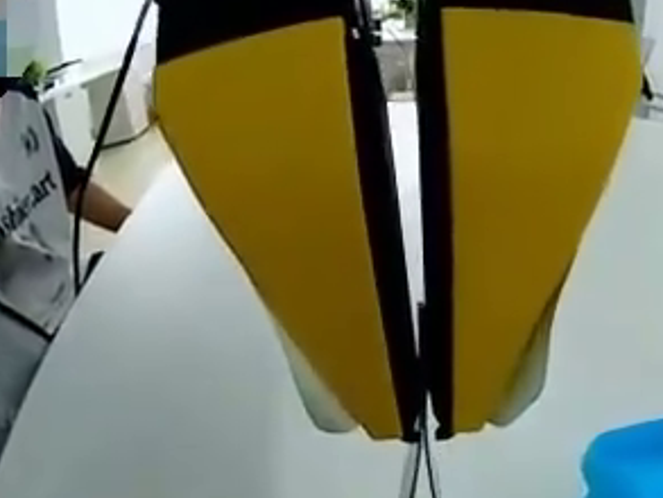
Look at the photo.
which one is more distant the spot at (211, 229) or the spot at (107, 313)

spot at (211, 229)

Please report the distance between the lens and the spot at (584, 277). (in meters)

0.275

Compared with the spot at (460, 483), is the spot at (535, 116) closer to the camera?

Yes.

